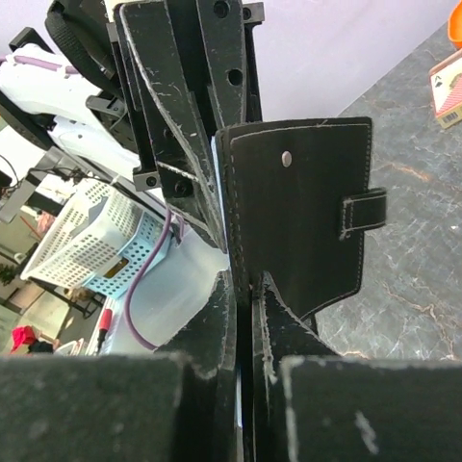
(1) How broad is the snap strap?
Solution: 1.4 centimetres
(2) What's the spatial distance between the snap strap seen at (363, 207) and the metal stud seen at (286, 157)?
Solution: 4.2 centimetres
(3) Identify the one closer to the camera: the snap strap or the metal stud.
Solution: the metal stud
